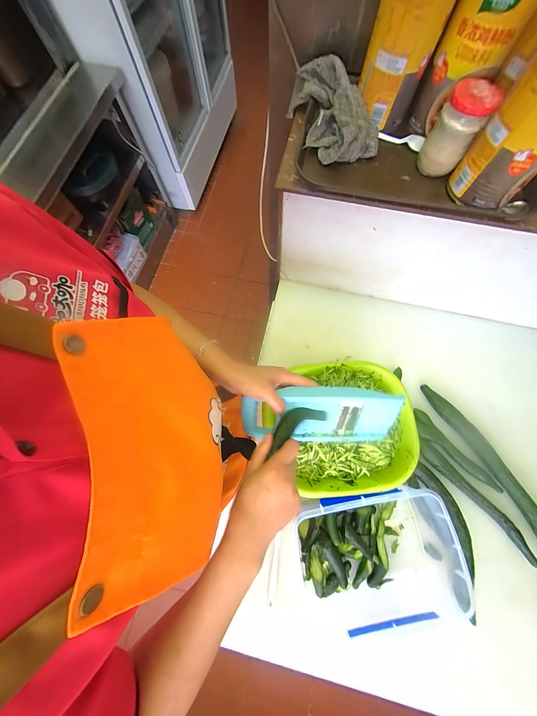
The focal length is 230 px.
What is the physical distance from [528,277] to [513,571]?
0.631m

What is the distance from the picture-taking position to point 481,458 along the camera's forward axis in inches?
21.64

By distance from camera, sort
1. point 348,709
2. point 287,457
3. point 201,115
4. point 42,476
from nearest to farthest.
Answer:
point 42,476 → point 287,457 → point 348,709 → point 201,115

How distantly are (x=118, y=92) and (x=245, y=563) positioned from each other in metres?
1.717

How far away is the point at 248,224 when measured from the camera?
1603 millimetres

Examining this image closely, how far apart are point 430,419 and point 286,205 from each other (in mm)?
603

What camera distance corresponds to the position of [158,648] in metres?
0.256

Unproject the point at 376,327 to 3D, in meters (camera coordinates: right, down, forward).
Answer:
(0.303, -0.084, 0.656)

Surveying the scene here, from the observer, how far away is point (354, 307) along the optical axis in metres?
0.692

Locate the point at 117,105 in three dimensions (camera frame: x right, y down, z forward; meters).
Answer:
(-0.677, -1.131, 1.051)

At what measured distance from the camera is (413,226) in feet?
1.536

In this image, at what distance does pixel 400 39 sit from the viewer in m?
0.345

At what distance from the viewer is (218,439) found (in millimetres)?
278

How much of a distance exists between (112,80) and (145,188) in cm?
41.4

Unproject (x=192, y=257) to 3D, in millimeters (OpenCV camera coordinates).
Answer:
(-546, -722, 1680)

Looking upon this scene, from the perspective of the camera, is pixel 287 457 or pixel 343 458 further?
pixel 343 458

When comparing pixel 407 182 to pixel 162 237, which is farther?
pixel 162 237

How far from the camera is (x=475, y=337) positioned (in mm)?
646

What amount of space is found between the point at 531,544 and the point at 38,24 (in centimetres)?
206.9

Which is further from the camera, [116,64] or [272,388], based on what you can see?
[116,64]

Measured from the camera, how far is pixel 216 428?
278 millimetres

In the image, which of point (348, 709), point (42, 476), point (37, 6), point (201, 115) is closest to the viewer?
point (42, 476)

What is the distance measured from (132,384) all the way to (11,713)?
0.186 metres
